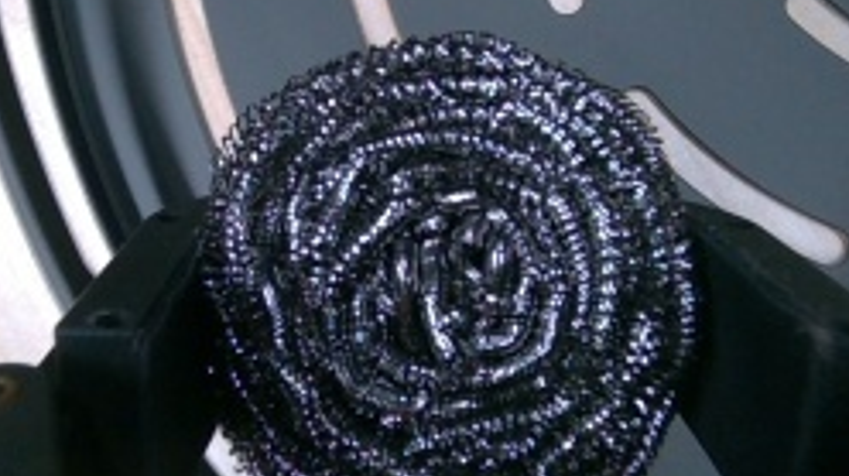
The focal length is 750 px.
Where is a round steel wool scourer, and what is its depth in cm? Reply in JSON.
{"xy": [446, 251], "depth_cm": 7.9}
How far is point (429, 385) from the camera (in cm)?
8.0
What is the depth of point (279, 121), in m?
0.084
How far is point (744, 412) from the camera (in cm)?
7.7
